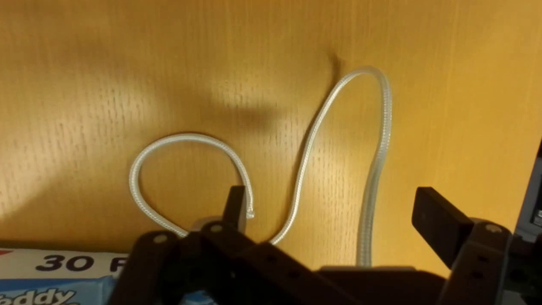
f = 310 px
Input: So how far away from us is the spot at pixel (191, 108) in this picture in inches? Just the number.
Output: 9.5
Input: Depth to the spot at pixel (31, 25), please. Answer in inches. Just the number.
Output: 8.0
Input: Report the depth value at the spot at pixel (63, 67). Answer in inches. Just the number.
Output: 8.4
Input: Distance of the spot at pixel (152, 11) from the lens in inches? Just the number.
Output: 8.5
Input: Next, the distance between the spot at pixel (238, 85) and the spot at pixel (152, 11). Answer in inches. Just the number.
Output: 3.0
Input: What's the length of the vector from the spot at pixel (22, 85) to the spot at pixel (145, 70) in inches? Just the number.
Output: 3.1
